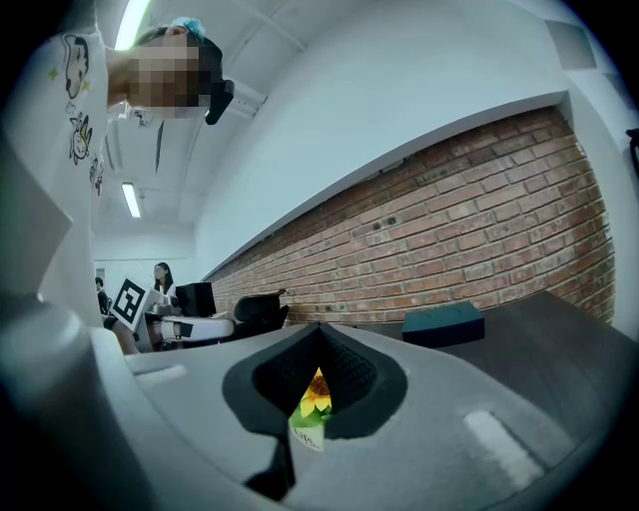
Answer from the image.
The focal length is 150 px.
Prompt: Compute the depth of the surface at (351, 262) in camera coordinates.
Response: Estimated at 73.2 centimetres.

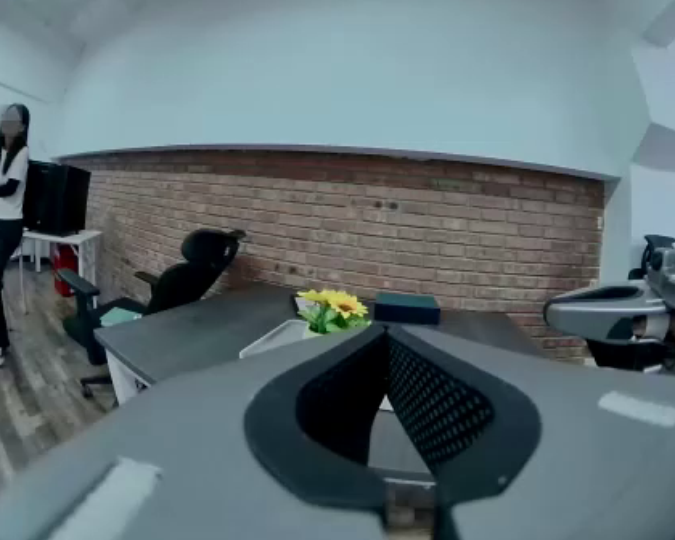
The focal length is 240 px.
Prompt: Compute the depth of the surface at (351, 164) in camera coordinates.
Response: Estimated at 104.4 centimetres.

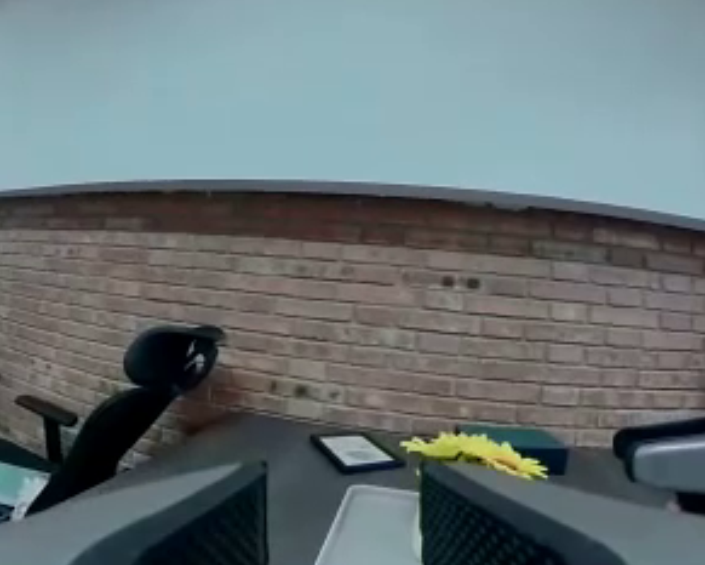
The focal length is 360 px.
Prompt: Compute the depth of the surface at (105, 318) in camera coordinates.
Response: Estimated at 113.2 centimetres.

